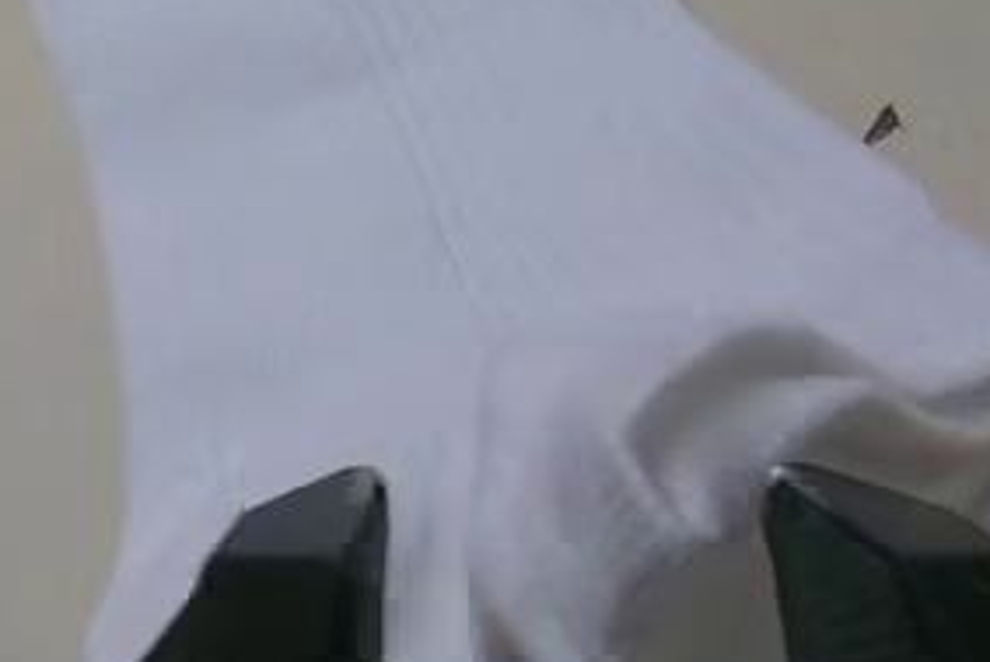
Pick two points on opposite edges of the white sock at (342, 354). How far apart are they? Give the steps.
True size ~ 9.7 cm
Opposite edges: (115, 574), (692, 17)
Size in the image = sqrt((692 - 115)**2 + (574 - 17)**2) = 802 px
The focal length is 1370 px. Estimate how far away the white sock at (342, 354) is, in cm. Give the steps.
Distance = focal length * true size / size in the image = 1370 * 9.7 / 802 = 16.6 cm
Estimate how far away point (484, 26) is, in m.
0.181
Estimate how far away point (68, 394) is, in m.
0.171
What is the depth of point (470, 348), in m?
0.146
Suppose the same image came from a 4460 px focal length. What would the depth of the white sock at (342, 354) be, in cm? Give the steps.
Distance = focal length * true size / size in the image = 4460 * 9.7 / 802 = 53.9 cm
